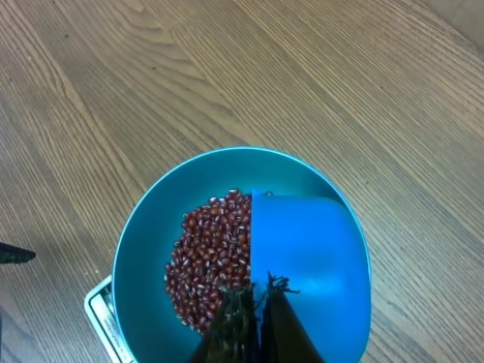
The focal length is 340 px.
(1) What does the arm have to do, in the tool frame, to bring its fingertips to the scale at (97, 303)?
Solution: Left 15.0 cm, down 15.2 cm, forward 15.3 cm
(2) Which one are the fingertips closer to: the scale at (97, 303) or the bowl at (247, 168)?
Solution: The bowl
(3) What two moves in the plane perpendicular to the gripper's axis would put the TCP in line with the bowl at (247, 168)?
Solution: Left 1.4 cm, down 2.5 cm
